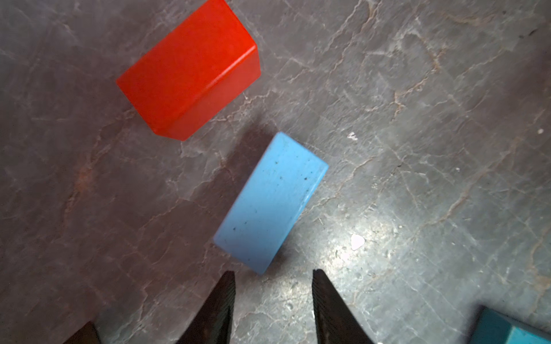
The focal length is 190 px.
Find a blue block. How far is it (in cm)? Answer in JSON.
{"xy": [285, 177], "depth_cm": 9.2}
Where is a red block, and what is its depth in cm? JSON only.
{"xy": [196, 70], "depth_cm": 8.6}
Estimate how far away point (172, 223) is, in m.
0.117
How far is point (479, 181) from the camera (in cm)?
11.7
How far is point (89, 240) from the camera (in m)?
0.118
